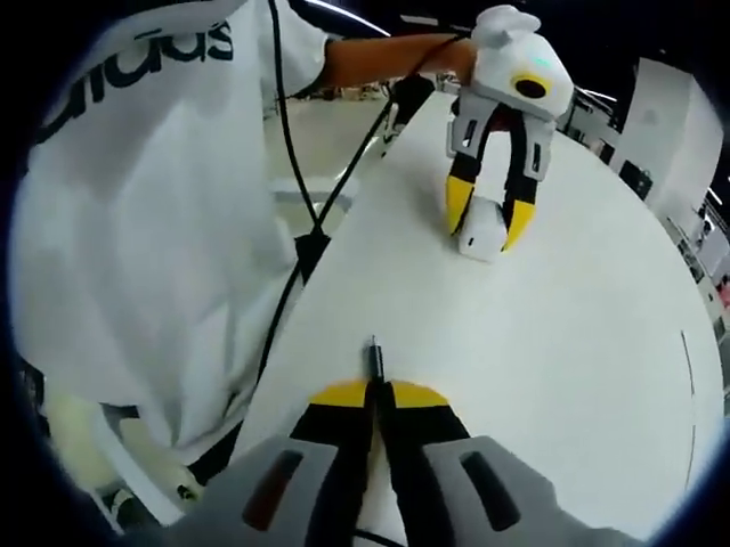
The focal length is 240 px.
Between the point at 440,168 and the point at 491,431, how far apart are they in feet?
1.015

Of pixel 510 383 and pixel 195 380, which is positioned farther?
pixel 195 380

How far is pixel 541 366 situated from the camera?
0.428 ft

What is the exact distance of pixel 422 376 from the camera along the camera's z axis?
127mm

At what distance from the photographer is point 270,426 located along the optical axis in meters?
0.101

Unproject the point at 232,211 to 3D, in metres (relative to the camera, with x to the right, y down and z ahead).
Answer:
(-0.127, -0.058, 0.176)

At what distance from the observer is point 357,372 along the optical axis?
12.7 centimetres

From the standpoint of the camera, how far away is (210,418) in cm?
15.6

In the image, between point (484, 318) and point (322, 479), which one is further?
point (484, 318)

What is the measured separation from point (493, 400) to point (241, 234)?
236 millimetres

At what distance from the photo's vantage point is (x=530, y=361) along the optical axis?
0.436 feet

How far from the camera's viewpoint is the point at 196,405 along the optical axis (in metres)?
0.149

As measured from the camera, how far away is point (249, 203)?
195mm

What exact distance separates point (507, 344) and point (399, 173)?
8.96 inches

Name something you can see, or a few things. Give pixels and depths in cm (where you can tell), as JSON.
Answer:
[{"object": "black cord", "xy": [290, 148]}, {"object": "cable plug", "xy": [373, 353]}, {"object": "adapter", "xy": [481, 237], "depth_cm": 17.8}]

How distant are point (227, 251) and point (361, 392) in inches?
6.42

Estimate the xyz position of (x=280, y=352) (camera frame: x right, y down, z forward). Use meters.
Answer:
(-0.058, 0.045, 0.130)

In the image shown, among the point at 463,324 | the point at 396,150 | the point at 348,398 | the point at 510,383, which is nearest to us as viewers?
the point at 348,398
